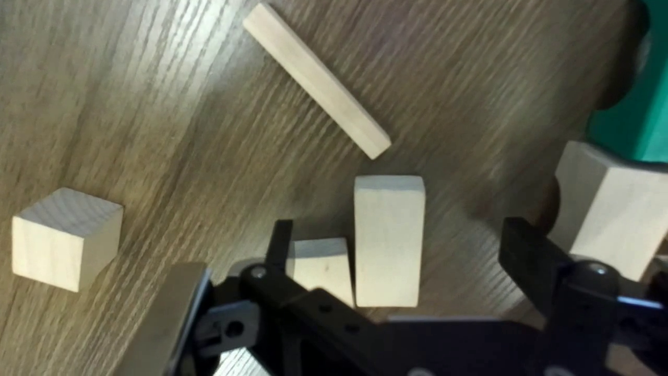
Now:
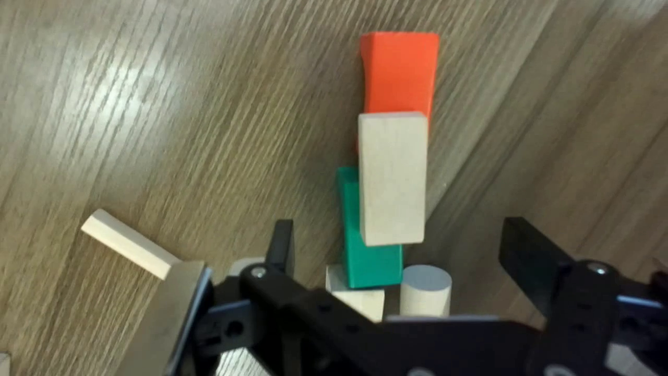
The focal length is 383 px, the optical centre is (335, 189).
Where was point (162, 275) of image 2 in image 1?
[338, 116]
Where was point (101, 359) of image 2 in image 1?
[230, 231]
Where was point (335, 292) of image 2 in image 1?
[614, 169]
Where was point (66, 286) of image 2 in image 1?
[202, 122]
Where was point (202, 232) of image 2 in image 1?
[399, 62]
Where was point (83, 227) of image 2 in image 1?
[245, 22]
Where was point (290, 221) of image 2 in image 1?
on the gripper
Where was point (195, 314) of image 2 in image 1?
on the gripper
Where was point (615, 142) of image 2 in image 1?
out of view
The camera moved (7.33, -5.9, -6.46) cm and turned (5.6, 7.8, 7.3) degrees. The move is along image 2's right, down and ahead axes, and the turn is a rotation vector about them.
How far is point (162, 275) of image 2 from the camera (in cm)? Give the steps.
Same point in image 1: (338, 116)
Lens distortion: small
Without the rotation = (338, 116) rotated by (-5.6, -7.8, -7.3) degrees = (279, 157)
Parallax in y = 157 − 275 = -118 px
Pixels from centre = 157 − 189 = -32 px
Depth = (focal length × move down − pixels from centre × move ahead) / parallax = (383 × (-5.9) − (-32) × (-6.46)) / (-118) = (-2259.7 − 206.72) / (-118) = -2466.42 / (-118) = 20.9 cm
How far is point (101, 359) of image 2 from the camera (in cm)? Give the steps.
Same point in image 1: (230, 231)
Lens distortion: small
Without the rotation = (230, 231) rotated by (-5.6, -7.8, -7.3) degrees = (178, 290)
Parallax in x = 178 − 101 = 77 px
Pixels from centre = 178 − 335 = -157 px
Depth = (focal length × move right − pixels from centre × move ahead) / parallax = (383 × 7.33 − (-157) × (-6.46)) / 77 = (2807.39 − 1014.22) / 77 = 1793.17 / 77 = 23.3 cm
